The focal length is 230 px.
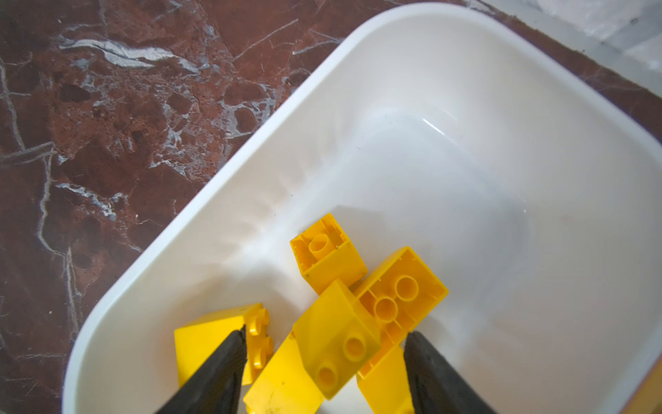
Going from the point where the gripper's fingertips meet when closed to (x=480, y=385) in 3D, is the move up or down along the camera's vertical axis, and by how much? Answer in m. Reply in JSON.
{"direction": "down", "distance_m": 0.034}

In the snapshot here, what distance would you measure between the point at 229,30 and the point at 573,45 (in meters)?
0.27

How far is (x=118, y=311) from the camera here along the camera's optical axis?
0.323 ft

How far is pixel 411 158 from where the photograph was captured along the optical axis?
0.521 ft

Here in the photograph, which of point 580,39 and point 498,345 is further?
point 580,39

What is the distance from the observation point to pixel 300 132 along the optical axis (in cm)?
11.7

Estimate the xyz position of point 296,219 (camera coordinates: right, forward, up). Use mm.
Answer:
(-17, 160, -7)

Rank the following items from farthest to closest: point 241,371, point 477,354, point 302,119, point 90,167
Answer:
point 90,167 > point 477,354 > point 302,119 > point 241,371

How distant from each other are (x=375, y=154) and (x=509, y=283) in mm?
111

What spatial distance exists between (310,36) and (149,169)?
155 millimetres

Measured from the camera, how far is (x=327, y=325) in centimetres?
10.1

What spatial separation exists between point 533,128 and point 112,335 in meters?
0.22

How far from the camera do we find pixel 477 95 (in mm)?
127

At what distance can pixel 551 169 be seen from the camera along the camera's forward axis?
0.12 meters

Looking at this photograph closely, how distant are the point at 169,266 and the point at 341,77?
115 mm

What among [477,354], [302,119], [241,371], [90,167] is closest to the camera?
[241,371]

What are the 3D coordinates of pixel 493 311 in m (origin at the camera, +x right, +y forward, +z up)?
(0.103, 0.139, -0.058)

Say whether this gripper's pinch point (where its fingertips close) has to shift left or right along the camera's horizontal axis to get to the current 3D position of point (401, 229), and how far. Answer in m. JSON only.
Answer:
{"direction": "right", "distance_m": 0.054}

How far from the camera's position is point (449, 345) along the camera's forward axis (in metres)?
0.14

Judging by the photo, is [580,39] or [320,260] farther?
[580,39]

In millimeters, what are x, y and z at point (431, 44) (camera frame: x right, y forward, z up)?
(55, 117, 77)

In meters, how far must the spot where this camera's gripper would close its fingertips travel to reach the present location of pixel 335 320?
0.01

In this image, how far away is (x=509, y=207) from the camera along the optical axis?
14.9 cm

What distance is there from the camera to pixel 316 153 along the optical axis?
145mm

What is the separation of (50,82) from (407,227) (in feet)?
0.98

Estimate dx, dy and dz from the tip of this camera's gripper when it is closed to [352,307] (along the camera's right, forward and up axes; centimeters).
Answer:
(1.4, 0.5, 1.1)

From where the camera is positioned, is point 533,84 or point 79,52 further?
point 79,52
